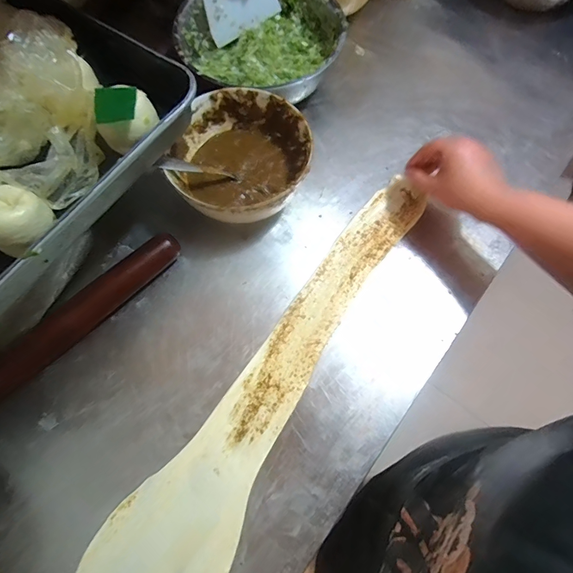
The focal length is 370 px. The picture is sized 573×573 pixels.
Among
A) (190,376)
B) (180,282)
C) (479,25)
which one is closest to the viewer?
(190,376)

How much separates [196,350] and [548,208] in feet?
1.314

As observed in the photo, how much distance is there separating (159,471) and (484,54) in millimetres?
772

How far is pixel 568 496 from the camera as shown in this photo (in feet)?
0.610

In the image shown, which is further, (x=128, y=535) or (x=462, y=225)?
(x=462, y=225)

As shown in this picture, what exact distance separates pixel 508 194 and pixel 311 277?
0.769 ft

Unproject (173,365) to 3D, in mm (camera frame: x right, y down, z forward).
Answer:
(-130, 91, 425)

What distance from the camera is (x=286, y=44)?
1.960 feet

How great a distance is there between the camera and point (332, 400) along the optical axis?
0.415 meters

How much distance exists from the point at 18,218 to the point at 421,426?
107.1 centimetres

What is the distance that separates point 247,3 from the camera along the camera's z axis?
22.88 inches

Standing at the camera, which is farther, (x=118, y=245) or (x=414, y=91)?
(x=414, y=91)

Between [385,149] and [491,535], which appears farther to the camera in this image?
[385,149]

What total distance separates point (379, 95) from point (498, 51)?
22.7 cm

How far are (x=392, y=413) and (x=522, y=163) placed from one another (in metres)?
0.409

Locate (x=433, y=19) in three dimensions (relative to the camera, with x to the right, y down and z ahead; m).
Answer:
(0.252, -0.459, 0.646)

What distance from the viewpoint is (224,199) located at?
0.472 m

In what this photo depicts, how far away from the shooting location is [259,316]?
0.454 meters

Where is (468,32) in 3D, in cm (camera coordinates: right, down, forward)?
(31.0, -43.2, 63.9)

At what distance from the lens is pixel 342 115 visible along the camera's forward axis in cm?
57.9

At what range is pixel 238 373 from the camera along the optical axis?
42.7 cm

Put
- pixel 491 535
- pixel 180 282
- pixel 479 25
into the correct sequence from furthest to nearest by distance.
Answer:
pixel 479 25 → pixel 180 282 → pixel 491 535

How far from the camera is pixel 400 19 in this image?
645mm
